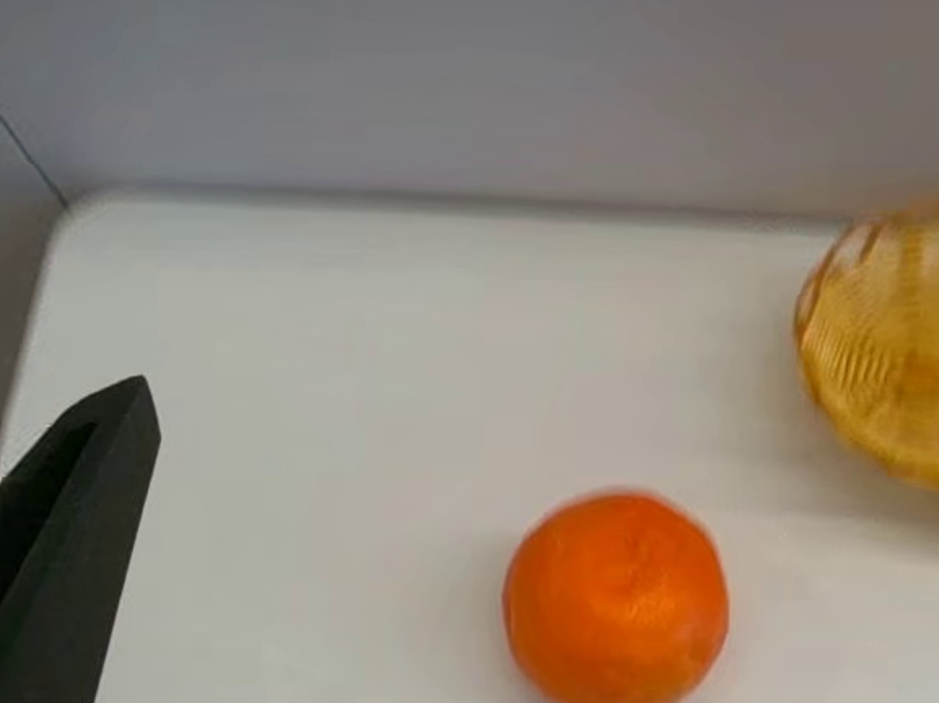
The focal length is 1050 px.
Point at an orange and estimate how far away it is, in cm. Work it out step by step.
Pixel: (619, 602)
Endpoints: (506, 627), (723, 583)
Apparent size = √((723 − 506)² + (627 − 583)²) = 221 px
True size ≈ 7.1 cm
Distance from the camera = focal length × true size / apparent size = 1050 × 7.1 / 221 = 33.7 cm
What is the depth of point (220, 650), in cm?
39.9
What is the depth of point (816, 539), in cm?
40.3
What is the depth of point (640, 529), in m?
0.335
